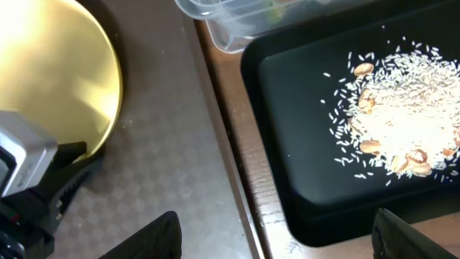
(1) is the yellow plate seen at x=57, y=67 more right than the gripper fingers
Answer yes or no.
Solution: no
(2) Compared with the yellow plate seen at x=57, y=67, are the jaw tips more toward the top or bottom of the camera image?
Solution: bottom
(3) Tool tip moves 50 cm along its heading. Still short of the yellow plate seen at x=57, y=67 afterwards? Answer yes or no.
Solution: no
